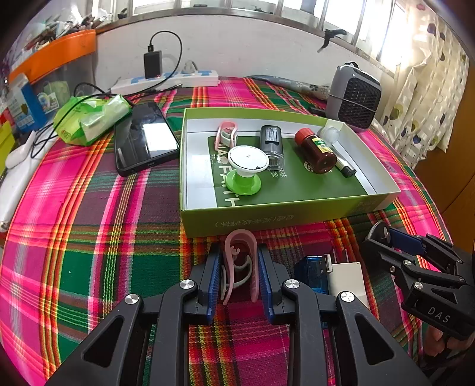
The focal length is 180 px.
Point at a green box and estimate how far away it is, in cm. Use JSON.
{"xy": [292, 196], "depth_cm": 17.0}
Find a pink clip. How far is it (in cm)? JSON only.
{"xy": [226, 136], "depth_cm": 19.6}
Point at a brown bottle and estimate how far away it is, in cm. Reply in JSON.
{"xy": [319, 154], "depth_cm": 17.7}
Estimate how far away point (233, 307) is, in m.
0.106
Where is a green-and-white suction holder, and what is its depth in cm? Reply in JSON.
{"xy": [248, 161], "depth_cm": 14.2}
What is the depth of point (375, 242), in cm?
11.7
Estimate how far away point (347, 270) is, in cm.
11.0
